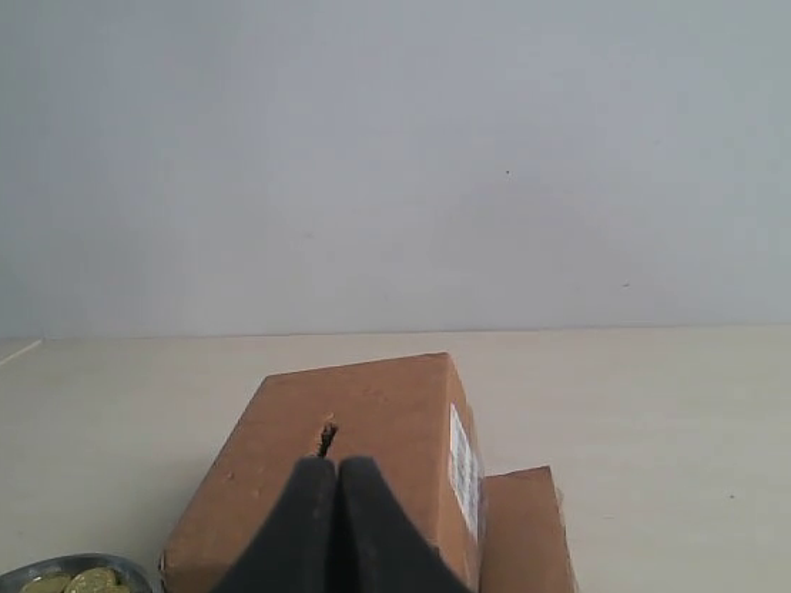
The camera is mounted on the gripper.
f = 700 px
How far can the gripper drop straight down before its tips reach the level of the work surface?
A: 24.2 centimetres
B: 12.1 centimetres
A
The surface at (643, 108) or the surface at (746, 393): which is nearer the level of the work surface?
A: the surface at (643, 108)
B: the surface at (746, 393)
B
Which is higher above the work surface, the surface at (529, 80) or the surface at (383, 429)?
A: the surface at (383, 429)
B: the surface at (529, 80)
B
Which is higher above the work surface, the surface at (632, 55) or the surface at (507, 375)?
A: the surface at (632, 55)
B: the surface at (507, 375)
A
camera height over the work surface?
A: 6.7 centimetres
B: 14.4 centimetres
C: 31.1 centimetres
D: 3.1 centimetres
C
